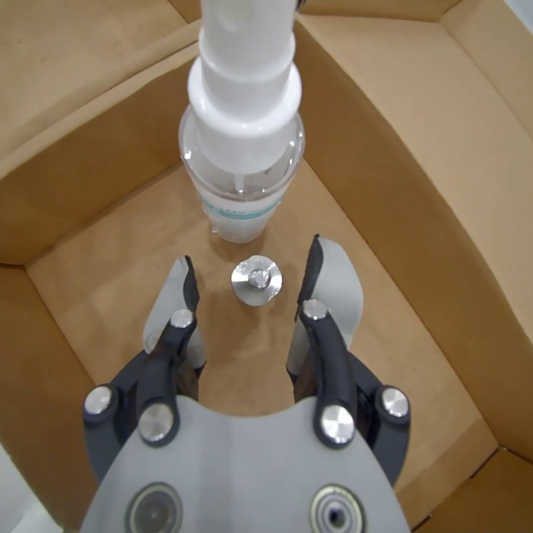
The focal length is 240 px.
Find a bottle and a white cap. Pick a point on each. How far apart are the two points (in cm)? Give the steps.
Bottle: at (242, 130), depth ≈ 5.4 cm
White cap: at (244, 84), depth ≈ 4.5 cm
Difference in the image plane ≈ 0.5 cm
Depth difference = 5.4 − 4.5 = 0.9 cm
Distance = √(difference in the image plane² + depth difference²) = √(0.5² + 0.9²) = 1.0 cm
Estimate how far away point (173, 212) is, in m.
0.166
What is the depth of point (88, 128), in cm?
10.7
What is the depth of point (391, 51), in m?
0.134
